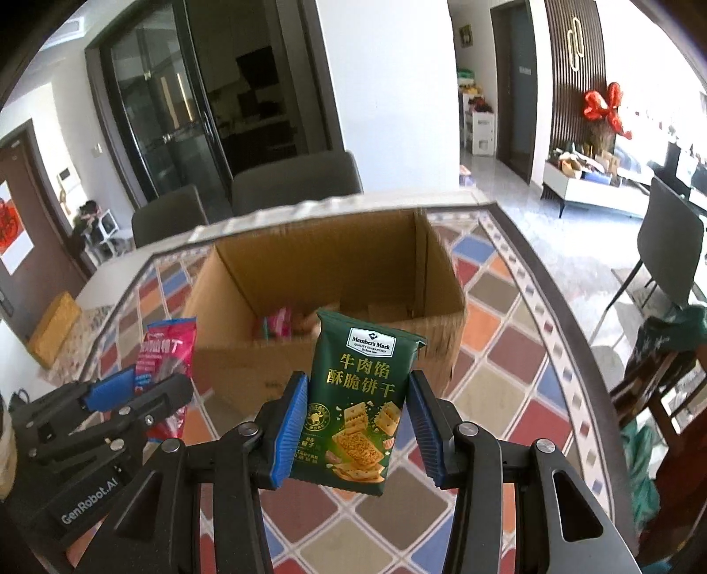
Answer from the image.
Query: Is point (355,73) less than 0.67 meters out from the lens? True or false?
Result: False.
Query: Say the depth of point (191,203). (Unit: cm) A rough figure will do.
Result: 77 centimeters.
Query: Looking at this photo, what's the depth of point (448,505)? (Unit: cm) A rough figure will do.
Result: 20 centimeters.
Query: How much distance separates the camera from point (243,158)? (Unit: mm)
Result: 2932 millimeters.
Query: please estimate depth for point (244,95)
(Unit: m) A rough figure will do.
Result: 2.51 meters.
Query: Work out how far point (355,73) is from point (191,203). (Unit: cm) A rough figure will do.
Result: 92 centimeters.
